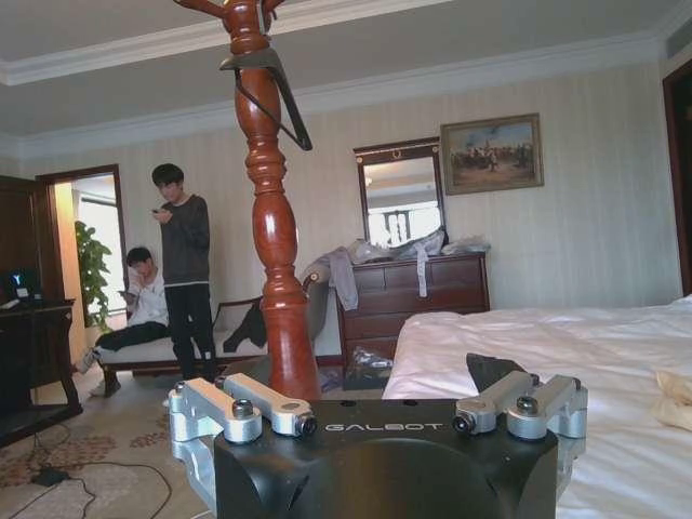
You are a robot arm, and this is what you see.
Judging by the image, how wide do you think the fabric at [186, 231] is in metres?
0.33 m.
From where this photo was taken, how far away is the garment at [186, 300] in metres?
3.02 m.
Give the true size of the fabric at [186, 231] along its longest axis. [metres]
0.56 m.
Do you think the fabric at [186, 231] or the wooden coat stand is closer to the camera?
The wooden coat stand.
